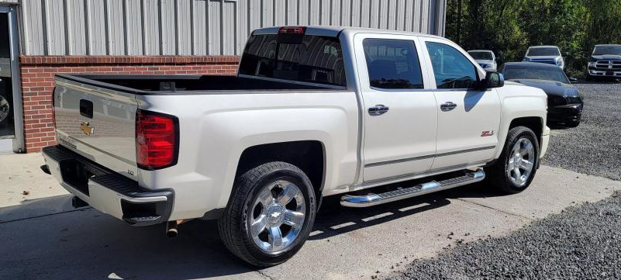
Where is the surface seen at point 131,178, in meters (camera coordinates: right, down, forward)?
(-1.22, 0.26, 3.83)

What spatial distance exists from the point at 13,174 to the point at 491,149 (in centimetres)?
579

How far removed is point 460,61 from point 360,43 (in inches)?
60.2

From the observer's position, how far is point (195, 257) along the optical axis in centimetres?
461

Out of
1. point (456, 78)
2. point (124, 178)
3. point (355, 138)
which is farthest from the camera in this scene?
point (456, 78)

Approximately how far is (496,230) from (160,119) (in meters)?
3.50

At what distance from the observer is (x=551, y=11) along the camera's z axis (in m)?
39.3

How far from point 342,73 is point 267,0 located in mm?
5923

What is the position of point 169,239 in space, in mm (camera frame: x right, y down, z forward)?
(-1245, 875, 4976)

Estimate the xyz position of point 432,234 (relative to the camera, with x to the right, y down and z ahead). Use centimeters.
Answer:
(113, 88, 538)

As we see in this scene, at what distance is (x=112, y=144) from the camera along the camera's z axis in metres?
3.93

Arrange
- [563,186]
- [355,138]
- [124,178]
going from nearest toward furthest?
1. [124,178]
2. [355,138]
3. [563,186]

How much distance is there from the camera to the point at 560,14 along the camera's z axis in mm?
38761

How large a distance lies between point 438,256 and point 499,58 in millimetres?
38572

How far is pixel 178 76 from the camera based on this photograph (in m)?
5.81

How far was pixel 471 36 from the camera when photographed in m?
42.7

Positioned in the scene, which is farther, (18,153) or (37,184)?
(18,153)

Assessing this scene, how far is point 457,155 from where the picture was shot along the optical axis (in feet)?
19.4

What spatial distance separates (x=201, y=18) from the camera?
382 inches

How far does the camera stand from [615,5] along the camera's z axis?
123 ft

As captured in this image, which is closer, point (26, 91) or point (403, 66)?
point (403, 66)

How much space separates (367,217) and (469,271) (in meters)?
1.52

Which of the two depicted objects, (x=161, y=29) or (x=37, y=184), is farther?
(x=161, y=29)
